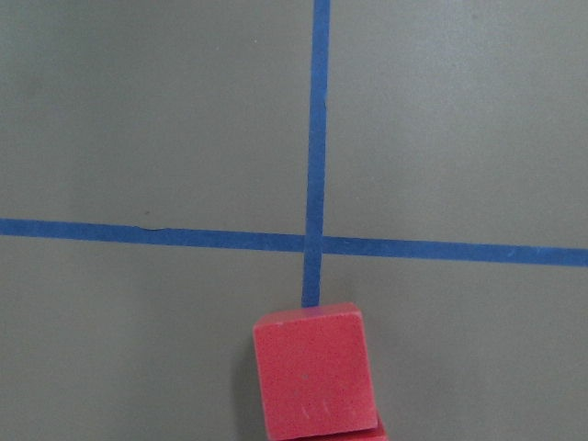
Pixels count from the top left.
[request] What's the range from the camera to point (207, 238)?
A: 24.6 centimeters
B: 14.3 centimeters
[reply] A
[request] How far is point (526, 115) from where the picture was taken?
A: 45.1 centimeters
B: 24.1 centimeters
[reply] B
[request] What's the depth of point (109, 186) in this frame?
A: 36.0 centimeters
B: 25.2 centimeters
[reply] B
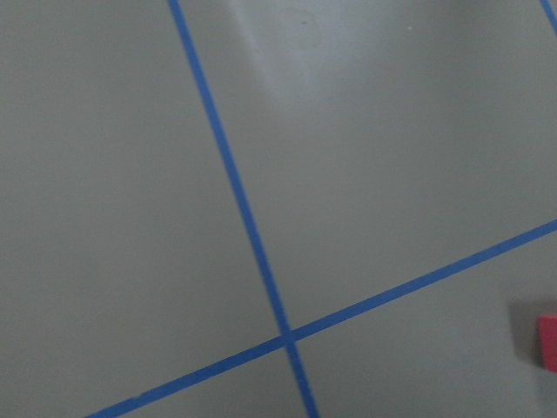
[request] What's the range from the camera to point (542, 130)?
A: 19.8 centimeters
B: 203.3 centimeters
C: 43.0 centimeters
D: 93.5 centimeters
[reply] C
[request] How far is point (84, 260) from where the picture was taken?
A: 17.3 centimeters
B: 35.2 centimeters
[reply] B
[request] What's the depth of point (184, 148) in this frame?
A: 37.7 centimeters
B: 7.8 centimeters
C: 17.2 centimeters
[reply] A
